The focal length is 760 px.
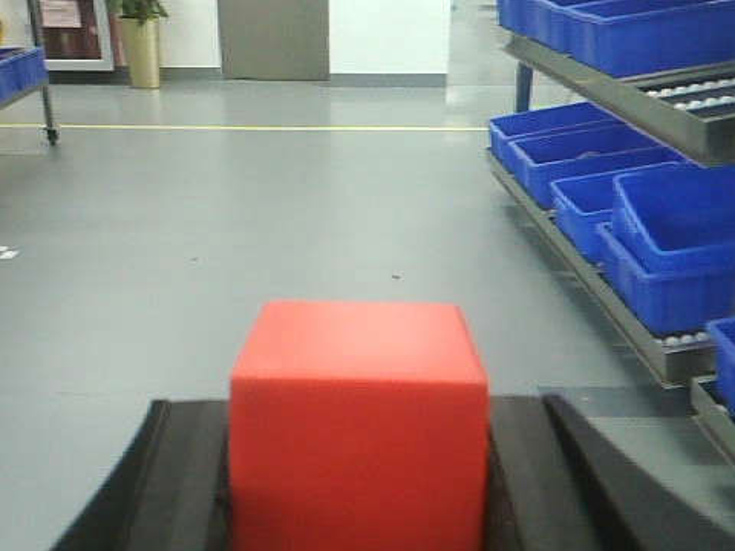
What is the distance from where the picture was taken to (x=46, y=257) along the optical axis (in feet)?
8.712

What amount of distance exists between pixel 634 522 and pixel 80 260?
2.751 meters

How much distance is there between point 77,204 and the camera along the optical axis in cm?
317.0

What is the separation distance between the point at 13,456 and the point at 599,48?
1.765 metres

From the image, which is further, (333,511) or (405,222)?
(405,222)

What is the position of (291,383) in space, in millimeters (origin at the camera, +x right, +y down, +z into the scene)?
(-10, 13, 95)

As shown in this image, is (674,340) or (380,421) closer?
(380,421)

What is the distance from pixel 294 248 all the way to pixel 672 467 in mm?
1522

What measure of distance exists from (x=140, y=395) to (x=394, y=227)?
136.9 cm

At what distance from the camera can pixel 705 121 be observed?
153.1cm

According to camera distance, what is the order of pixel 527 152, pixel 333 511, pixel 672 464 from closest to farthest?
pixel 333 511, pixel 672 464, pixel 527 152

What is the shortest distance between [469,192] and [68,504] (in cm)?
227.6

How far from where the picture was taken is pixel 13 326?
219.7 centimetres

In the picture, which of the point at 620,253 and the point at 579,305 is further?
the point at 579,305

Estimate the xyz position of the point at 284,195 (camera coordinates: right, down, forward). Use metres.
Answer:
(-0.371, -0.360, 3.326)

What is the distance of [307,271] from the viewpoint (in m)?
2.577

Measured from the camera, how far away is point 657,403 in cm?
190.3

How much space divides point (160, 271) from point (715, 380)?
68.30 inches

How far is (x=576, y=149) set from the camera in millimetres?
2828

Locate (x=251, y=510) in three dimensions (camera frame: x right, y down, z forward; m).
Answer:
(-0.015, 0.031, 0.101)

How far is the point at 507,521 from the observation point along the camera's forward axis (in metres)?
0.093

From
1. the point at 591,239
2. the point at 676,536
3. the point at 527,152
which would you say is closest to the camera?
the point at 676,536

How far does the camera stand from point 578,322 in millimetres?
2281
